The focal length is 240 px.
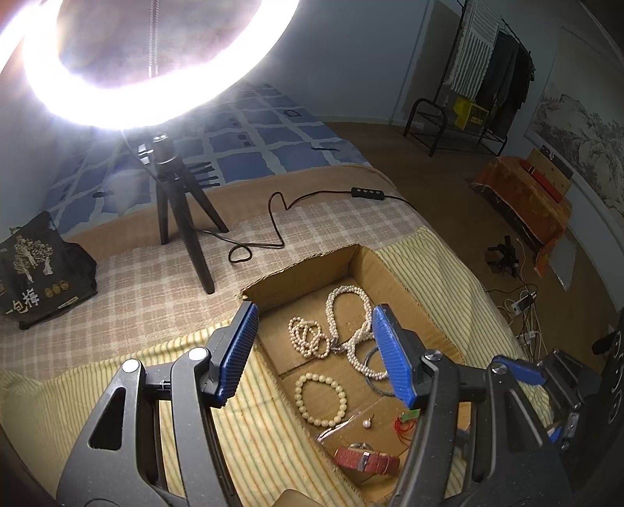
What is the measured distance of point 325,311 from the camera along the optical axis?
293 millimetres

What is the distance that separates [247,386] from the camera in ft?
0.730

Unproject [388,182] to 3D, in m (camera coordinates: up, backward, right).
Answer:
(0.157, -0.555, 0.183)

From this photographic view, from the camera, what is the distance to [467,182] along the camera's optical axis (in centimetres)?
140.6

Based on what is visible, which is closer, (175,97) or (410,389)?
(410,389)

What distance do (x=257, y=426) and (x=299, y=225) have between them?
30.3 cm

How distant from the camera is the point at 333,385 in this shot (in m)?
0.232

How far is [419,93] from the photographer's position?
5.492ft

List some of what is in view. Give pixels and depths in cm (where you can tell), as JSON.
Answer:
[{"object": "red-strap watch", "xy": [366, 460]}, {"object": "thin pearl strand", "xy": [307, 337]}, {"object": "black bag", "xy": [39, 268]}, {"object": "cream bead bracelet", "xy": [320, 397]}, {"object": "black tripod", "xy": [175, 203], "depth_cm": 23.2}, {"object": "open cardboard box", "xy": [391, 280], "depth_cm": 27.7}]

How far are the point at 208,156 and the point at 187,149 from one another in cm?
8.8

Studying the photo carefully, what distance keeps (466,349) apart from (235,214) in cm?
42.9

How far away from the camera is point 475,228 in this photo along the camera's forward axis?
3.467ft

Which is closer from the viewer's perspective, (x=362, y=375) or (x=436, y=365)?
(x=436, y=365)

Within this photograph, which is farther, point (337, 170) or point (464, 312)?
point (337, 170)

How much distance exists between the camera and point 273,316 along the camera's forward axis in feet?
0.913

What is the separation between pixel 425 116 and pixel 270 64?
1.184 m

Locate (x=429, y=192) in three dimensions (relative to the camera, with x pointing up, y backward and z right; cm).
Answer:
(29.5, -119.4, 64.3)

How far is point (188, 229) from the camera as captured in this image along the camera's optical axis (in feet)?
0.832
